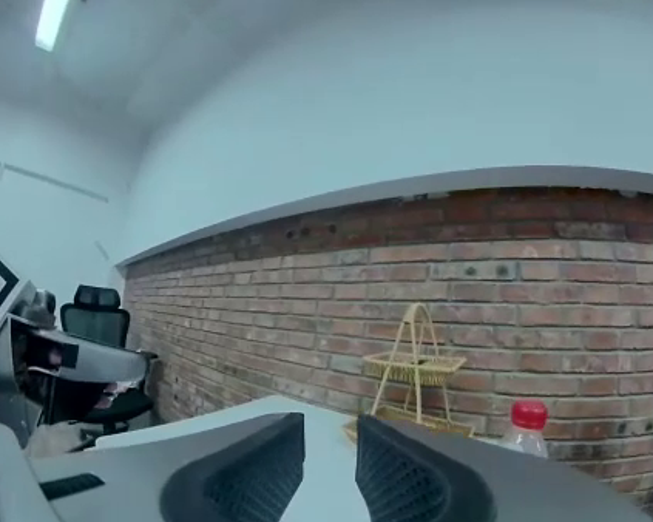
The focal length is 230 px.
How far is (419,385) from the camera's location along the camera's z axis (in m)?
0.369

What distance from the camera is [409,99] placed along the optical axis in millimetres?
657

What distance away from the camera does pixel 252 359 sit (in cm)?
87.2

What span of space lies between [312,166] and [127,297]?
7.634 feet

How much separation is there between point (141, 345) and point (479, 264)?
87.39 inches

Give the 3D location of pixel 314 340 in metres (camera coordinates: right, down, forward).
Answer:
(-0.042, 0.266, 0.753)

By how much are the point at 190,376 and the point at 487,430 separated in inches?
52.88

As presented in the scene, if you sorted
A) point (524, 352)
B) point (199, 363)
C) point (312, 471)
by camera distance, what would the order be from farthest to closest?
1. point (199, 363)
2. point (524, 352)
3. point (312, 471)

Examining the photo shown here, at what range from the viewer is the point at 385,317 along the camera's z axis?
2.163 ft

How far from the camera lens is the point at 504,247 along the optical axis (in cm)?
54.7

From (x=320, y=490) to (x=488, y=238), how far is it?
703 mm

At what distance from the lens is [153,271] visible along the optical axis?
162.0cm

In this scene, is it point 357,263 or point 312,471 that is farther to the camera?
point 357,263

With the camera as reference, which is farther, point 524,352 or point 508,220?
point 508,220

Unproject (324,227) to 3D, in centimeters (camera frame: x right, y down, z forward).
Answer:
(-0.6, -12.1, 85.8)

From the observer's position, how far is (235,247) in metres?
1.098

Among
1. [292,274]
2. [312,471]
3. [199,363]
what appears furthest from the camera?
[199,363]

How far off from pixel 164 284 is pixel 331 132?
4.764 feet

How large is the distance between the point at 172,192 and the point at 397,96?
1.435 meters

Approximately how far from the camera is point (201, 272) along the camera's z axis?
3.987 ft

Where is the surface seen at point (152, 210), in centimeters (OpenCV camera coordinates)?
(-133.0, -42.8, 158.2)

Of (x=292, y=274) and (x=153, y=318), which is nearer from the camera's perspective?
(x=292, y=274)

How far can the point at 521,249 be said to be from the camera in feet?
1.716
